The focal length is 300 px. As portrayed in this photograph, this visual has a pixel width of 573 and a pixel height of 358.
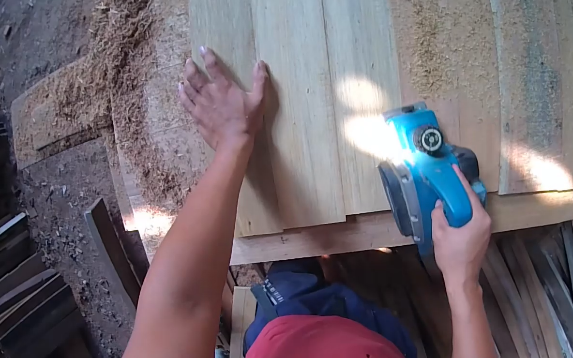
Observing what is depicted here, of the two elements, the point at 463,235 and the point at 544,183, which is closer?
the point at 463,235

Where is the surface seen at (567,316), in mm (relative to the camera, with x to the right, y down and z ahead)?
(1360, 624, 849)

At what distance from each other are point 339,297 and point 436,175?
1.146 ft

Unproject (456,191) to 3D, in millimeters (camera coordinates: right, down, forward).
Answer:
(222, 10, 349)

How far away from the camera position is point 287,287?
582mm

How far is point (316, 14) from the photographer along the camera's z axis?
1.423ft

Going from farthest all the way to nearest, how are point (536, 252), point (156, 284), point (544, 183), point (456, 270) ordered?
point (536, 252) → point (544, 183) → point (456, 270) → point (156, 284)

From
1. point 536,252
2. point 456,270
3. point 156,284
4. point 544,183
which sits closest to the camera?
point 156,284

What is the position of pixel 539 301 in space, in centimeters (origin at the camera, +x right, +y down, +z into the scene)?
(118.1, 54.1, 94.1)

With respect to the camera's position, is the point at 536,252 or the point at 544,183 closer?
the point at 544,183

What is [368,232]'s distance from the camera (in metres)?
0.54

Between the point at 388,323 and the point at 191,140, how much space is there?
541mm

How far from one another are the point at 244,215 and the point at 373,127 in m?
0.26

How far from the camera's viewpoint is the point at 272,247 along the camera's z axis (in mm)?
561

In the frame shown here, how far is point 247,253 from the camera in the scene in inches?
22.44

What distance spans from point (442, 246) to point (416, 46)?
0.33m

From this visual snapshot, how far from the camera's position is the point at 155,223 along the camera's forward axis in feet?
1.85

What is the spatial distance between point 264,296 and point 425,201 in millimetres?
363

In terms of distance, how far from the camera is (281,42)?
449 millimetres

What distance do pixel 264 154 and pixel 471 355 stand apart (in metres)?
0.44

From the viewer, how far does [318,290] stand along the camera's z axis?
58.2 cm

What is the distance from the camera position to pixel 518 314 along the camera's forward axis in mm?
926
